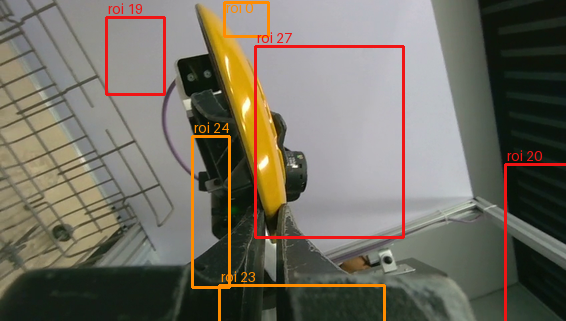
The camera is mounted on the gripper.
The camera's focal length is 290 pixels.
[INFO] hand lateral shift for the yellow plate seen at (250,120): 1 centimetre left
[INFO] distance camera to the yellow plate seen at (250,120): 14 centimetres
